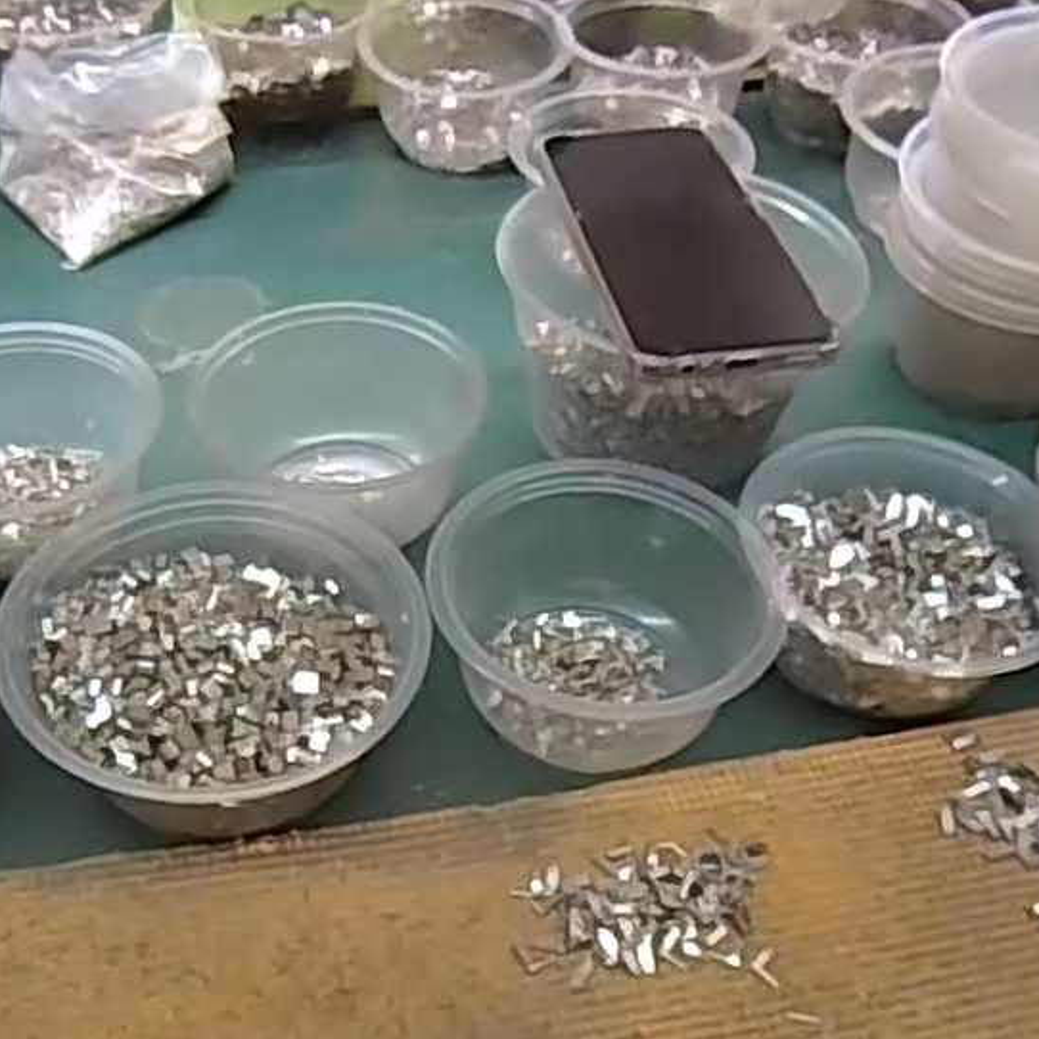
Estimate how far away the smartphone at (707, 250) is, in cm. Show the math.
Edges: (547, 142), (833, 351)
Physical size parallel to the image plane ≈ 14.0 cm
Size in the image = sqrt((833 - 547)^2 + (351 - 142)^2) = 354 px
Focal length ≈ 1290 px
Depth = focal length * physical size / size in the image = 1290 * 14.0 / 354 = 51.0 cm
